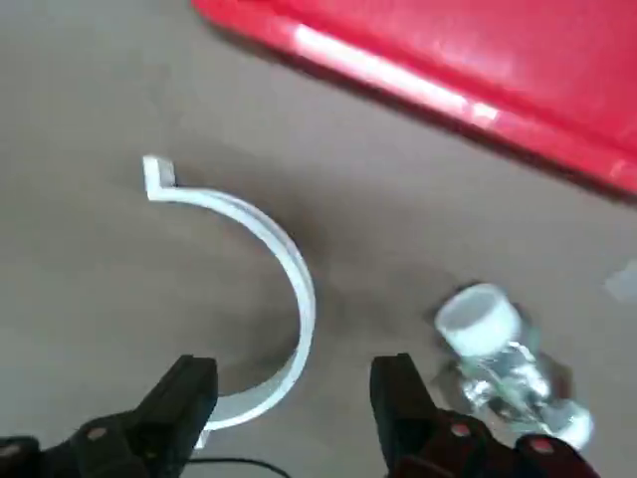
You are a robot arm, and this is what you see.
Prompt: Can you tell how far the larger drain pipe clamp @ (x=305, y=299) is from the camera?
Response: 22.6 centimetres.

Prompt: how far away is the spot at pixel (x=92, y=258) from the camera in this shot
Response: 25.6 centimetres.

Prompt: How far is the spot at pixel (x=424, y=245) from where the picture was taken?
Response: 23.8 centimetres.

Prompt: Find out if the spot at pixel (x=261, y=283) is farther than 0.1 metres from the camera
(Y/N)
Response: Y.

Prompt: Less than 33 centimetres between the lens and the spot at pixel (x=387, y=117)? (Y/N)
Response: Y.

